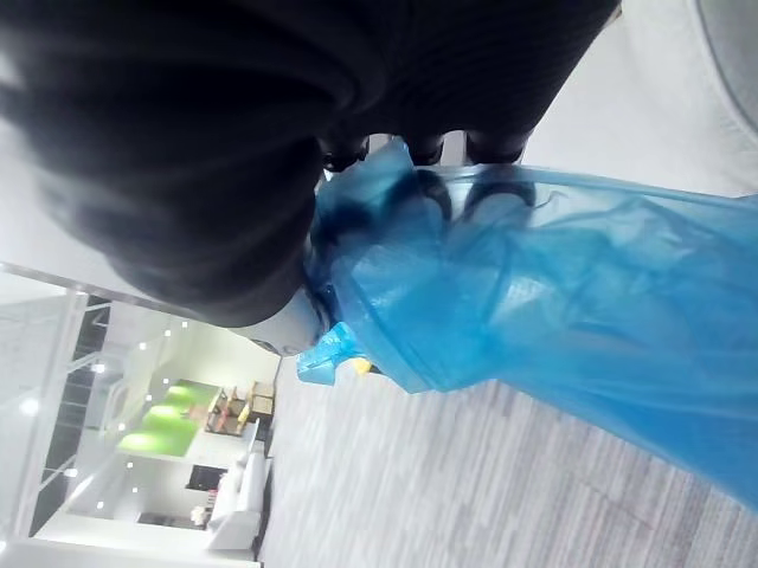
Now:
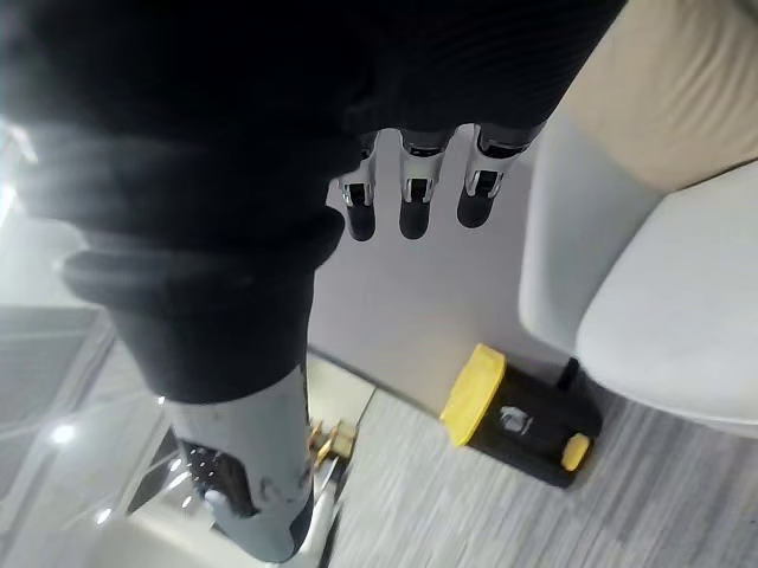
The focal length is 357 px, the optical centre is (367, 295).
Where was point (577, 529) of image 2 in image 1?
[471, 416]
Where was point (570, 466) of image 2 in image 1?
hidden
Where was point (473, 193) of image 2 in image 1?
on the gripper
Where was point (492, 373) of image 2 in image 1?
hidden
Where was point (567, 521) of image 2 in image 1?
[463, 412]
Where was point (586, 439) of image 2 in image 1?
hidden
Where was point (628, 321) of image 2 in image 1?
hidden
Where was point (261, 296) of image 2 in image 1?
on the gripper
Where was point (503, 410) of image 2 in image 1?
hidden
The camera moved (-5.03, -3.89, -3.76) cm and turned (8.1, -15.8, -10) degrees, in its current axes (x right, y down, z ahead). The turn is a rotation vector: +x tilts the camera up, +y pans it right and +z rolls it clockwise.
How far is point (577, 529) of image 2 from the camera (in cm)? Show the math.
Same point in image 1: (471, 416)
Lens distortion: small
Corrected for the turn = (471, 416) rotated by (-8.1, 15.8, 10) degrees = (569, 526)
Shift in x = 569 - 577 = -8 px, too small to triangulate
Depth by eye: about 106.4 cm
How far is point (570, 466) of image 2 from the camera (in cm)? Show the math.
Same point in image 1: hidden, so can't triangulate
Depth by eye: about 118.3 cm
